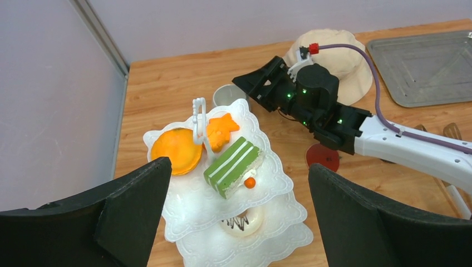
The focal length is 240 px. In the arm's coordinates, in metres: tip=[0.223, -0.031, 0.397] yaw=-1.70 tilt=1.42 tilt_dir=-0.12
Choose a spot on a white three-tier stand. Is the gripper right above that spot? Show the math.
White three-tier stand: pixel (278, 179)
Going straight down, the gripper lands at: (252, 233)
Offset right in the picture ≈ 0.034 m
Offset up in the picture ≈ 0.040 m
Picture right, in the arm's axes = (cos(yaw), sin(yaw)) = (cos(-1.70), sin(-1.70)) = (-0.129, -0.992)
Picture up, in the arm's axes = (-sin(yaw), cos(yaw)) = (0.992, -0.129)
Move = offset right × picture right + offset up × picture up = 0.034 × (-0.129, -0.992) + 0.040 × (0.992, -0.129) = (0.035, -0.039) m
Goal = tip + move = (0.223, -0.031) + (0.035, -0.039) = (0.258, -0.070) m
Length of the move = √(0.035² + (-0.039)²) = 0.052 m
Lined up (within 0.02 m)? 0.052 ≥ 0.02, so no
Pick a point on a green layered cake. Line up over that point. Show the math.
Green layered cake: pixel (234, 165)
Going straight down, the gripper lands at: (252, 233)
Offset right in the picture ≈ -0.014 m
Offset up in the picture ≈ 0.047 m
Picture right, in the arm's axes = (cos(yaw), sin(yaw)) = (cos(-1.70), sin(-1.70)) = (-0.129, -0.992)
Picture up, in the arm's axes = (-sin(yaw), cos(yaw)) = (0.992, -0.129)
Move = offset right × picture right + offset up × picture up = -0.014 × (-0.129, -0.992) + 0.047 × (0.992, -0.129) = (0.048, 0.008) m
Goal = tip + move = (0.223, -0.031) + (0.048, 0.008) = (0.271, -0.023) m
Length of the move = √(0.048² + 0.008²) = 0.049 m
Lined up to begin with (within 0.02 m)? 0.049 ≥ 0.02, so no
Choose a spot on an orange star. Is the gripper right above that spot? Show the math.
Orange star: pixel (221, 129)
Going straight down, the gripper lands at: (252, 233)
Offset right in the picture ≈ -0.032 m
Offset up in the picture ≈ 0.103 m
Picture right, in the arm's axes = (cos(yaw), sin(yaw)) = (cos(-1.70), sin(-1.70)) = (-0.129, -0.992)
Picture up, in the arm's axes = (-sin(yaw), cos(yaw)) = (0.992, -0.129)
Move = offset right × picture right + offset up × picture up = -0.032 × (-0.129, -0.992) + 0.103 × (0.992, -0.129) = (0.106, 0.018) m
Goal = tip + move = (0.223, -0.031) + (0.106, 0.018) = (0.329, -0.013) m
Length of the move = √(0.106² + 0.018²) = 0.108 m
Lined up (within 0.02 m)? 0.108 ≥ 0.02, so no
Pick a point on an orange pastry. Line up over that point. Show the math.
Orange pastry: pixel (177, 151)
Going straight down, the gripper lands at: (252, 233)
Offset right in the picture ≈ -0.080 m
Offset up in the picture ≈ 0.065 m
Picture right, in the arm's axes = (cos(yaw), sin(yaw)) = (cos(-1.70), sin(-1.70)) = (-0.129, -0.992)
Picture up, in the arm's axes = (-sin(yaw), cos(yaw)) = (0.992, -0.129)
Move = offset right × picture right + offset up × picture up = -0.080 × (-0.129, -0.992) + 0.065 × (0.992, -0.129) = (0.075, 0.071) m
Goal = tip + move = (0.223, -0.031) + (0.075, 0.071) = (0.298, 0.040) m
Length of the move = √(0.075² + 0.071²) = 0.103 m
Lined up to begin with (within 0.02 m)? 0.103 ≥ 0.02, so no
